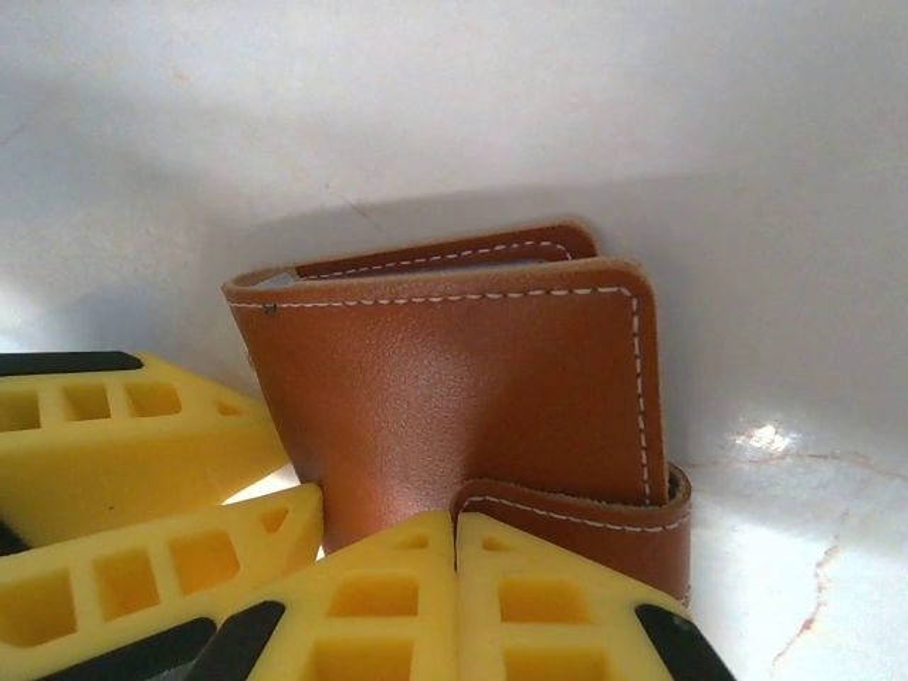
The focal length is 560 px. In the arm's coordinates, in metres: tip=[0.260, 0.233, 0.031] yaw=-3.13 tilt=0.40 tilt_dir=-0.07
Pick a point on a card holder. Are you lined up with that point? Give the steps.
Card holder: pixel (471, 372)
Spot straight below the gripper: (499, 470)
Error right in the picture ≈ 0.000 m
Error up in the picture ≈ 0.030 m
Picture right, in the arm's axes = (cos(yaw), sin(yaw)) = (cos(-3.13), sin(-3.13)) = (-1.000, -0.012)
Picture up, in the arm's axes = (-sin(yaw), cos(yaw)) = (0.012, -1.000)
Move = error right * picture right + error up * picture up = 0.000 * (-1.000, -0.012) + 0.030 * (0.012, -1.000) = (0.000, -0.030) m
Goal = tip + move = (0.260, 0.233) + (0.000, -0.030) = (0.260, 0.203) m
Distance to move = sqrt(0.000^2 + (-0.030)^2) = 0.030 m
Lined up (within 0.02 m)? 0.030 >= 0.02, so no
